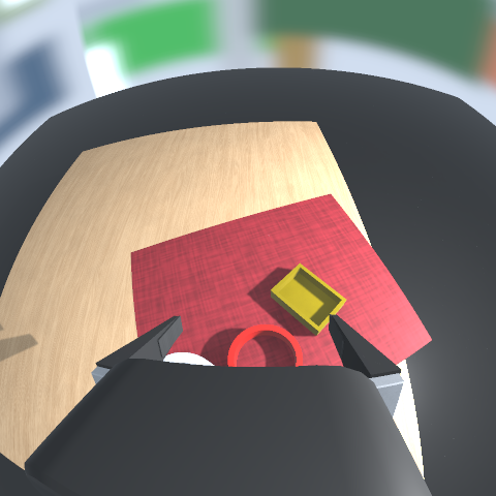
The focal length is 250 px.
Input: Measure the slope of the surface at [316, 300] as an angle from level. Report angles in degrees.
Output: 0
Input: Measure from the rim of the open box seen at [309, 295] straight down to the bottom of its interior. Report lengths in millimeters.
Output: 16
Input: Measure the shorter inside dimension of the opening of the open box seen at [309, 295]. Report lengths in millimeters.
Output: 52
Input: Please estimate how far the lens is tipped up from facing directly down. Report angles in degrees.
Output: 37
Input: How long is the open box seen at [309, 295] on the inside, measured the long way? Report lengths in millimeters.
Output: 77
